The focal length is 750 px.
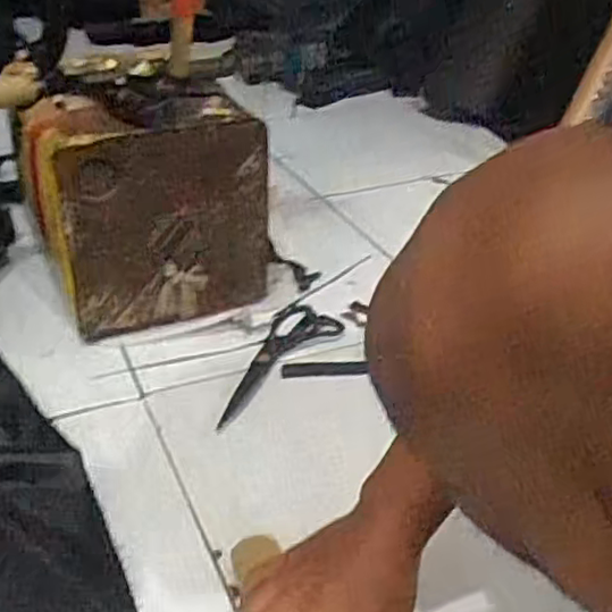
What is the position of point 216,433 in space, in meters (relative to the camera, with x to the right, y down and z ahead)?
(-0.088, 0.124, 0.724)

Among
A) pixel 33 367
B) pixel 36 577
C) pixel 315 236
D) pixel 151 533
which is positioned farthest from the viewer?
pixel 315 236

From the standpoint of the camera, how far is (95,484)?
25.41 inches

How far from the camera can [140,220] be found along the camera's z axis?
799 millimetres

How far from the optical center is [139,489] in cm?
64.8

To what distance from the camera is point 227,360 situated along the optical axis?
0.825m

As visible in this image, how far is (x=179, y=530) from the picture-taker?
615mm

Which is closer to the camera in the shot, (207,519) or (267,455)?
(207,519)

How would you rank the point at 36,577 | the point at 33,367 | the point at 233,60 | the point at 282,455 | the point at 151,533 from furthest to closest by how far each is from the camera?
1. the point at 233,60
2. the point at 33,367
3. the point at 282,455
4. the point at 151,533
5. the point at 36,577

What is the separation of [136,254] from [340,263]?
12.23 inches

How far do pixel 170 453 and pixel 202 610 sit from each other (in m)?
0.176

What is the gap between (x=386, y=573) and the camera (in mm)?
475

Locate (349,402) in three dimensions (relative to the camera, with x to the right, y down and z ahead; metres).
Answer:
(0.044, 0.100, 0.778)

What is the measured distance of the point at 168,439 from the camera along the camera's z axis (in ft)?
2.337

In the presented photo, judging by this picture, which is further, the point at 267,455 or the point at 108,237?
the point at 108,237

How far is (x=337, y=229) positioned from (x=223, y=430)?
17.62 inches

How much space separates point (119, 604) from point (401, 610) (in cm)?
21.5

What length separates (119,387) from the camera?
2.548 ft

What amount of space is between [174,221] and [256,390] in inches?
7.98

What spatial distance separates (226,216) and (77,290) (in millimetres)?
185

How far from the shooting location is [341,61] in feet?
3.919

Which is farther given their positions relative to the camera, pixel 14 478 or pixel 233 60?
pixel 233 60

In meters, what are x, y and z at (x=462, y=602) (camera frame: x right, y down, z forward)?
(0.117, 0.223, 0.561)
